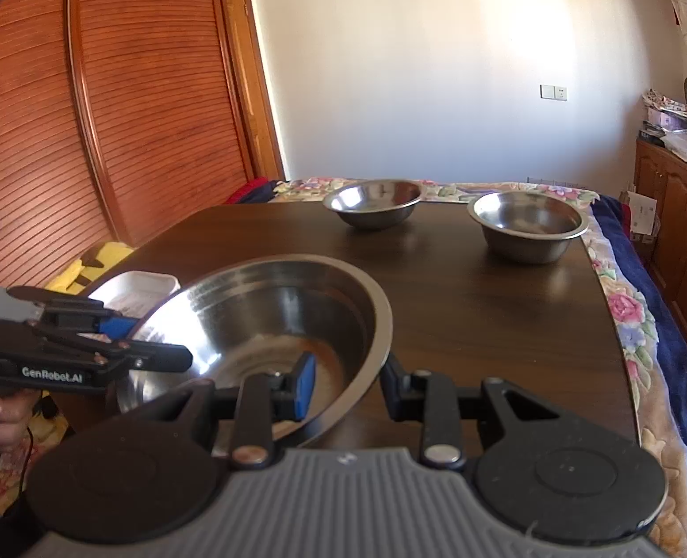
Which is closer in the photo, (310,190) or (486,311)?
(486,311)

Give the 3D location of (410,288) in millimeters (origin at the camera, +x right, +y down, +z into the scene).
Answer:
(59, 8, 286)

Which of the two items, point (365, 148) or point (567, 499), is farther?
point (365, 148)

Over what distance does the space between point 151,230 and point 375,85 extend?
63.37 inches

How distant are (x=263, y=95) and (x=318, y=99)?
1.371 feet

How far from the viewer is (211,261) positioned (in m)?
0.404

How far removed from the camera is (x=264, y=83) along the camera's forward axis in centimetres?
203.7

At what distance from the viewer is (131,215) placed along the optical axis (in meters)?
0.899

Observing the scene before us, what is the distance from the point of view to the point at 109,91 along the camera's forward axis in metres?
0.708

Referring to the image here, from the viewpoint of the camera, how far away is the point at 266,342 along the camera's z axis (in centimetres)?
20.6

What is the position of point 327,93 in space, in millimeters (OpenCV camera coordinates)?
(-112, -1259, 1984)

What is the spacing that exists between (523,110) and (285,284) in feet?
6.507

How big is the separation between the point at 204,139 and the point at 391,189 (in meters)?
1.033

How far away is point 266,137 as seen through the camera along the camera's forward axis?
86.06 inches

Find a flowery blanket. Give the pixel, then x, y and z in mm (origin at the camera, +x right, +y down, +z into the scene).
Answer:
(620,302), at (631, 51, 549)

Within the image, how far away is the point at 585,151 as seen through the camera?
1.462 metres

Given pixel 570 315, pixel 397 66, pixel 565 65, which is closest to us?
pixel 570 315

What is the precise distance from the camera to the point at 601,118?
4.266ft
